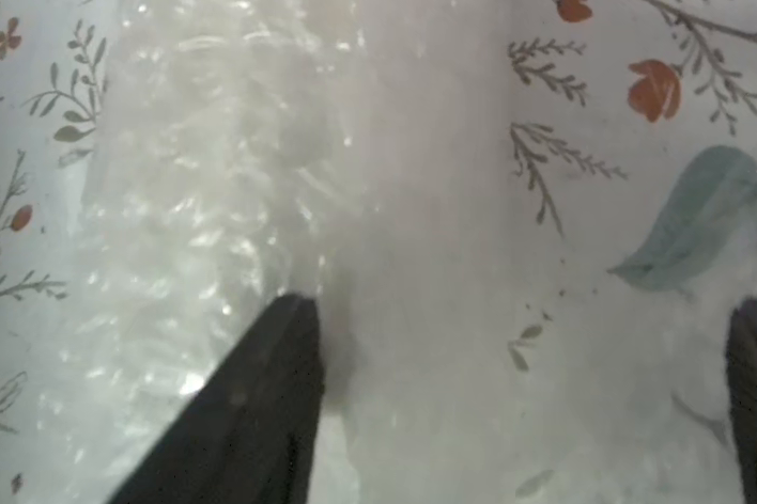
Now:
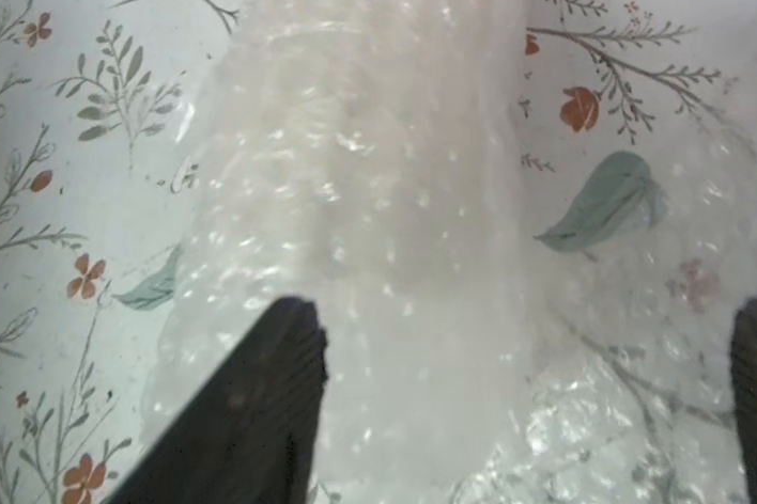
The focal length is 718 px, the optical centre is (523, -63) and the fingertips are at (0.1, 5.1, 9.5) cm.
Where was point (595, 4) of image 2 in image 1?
out of view
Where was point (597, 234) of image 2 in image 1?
[691, 264]
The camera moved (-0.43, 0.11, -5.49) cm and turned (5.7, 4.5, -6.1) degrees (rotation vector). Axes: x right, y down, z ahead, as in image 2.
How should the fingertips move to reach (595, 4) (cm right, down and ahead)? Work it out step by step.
In image 1: out of view, so can't triangulate
Depth ≈ 21.3 cm
Right of the camera = (x − centre x) × depth ÷ focal length = (595 − 523) × 21.3 ÷ 718 = 2.1 cm
Down from the camera = (y − centre y) × depth ÷ focal length = (4 − (-63)) × 21.3 ÷ 718 = 2.0 cm
From the fingertips = (right, down, depth) − fingertips = (2.1, 2.0, 21.3) − (0.1, 5.1, 9.5) = (2.0, -3.1, 11.8) cm
Between the fingers? no
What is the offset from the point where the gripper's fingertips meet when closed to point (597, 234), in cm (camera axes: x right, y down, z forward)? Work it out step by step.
In image 1: (691, 264)
Lens distortion: small
Corrected for the turn = (691, 264) rotated by (-5.7, -4.5, 6.1) degrees = (599, 363)
Parallax in y = 363 − 234 = 129 px
Pixels from centre = 363 − (-63) = 426 px
Depth = (focal length × move down − pixels from centre × move ahead) ÷ parallax = (718 × 0.11 − 426 × (-5.49)) ÷ 129 = (78.98 − (-2338.74)) ÷ 129 = 2417.72 ÷ 129 = 18.7 cm
Right of the camera ≈ 1.9 cm
Down from the camera ≈ 7.3 cm
From the fingertips = (right, down, depth) − fingertips = (1.9, 7.3, 18.7) − (0.1, 5.1, 9.5) = (1.8, 2.2, 9.2) cm
Between the fingers? no
